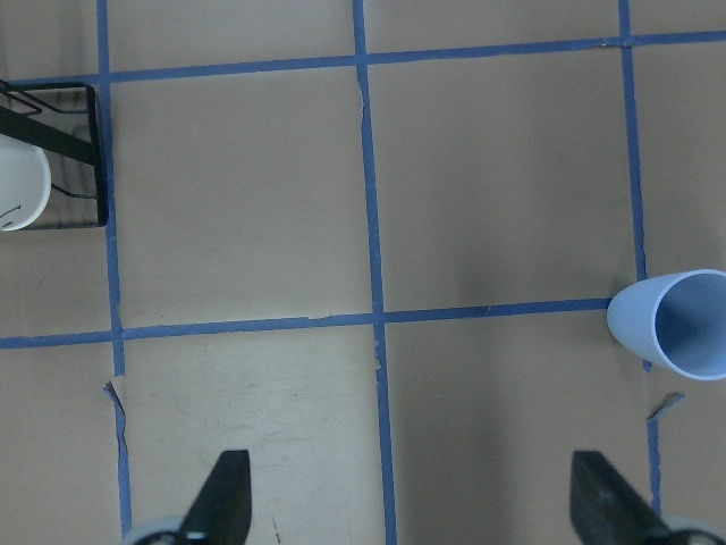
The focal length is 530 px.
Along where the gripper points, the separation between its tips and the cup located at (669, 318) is 313 mm.
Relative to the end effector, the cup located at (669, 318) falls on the right.
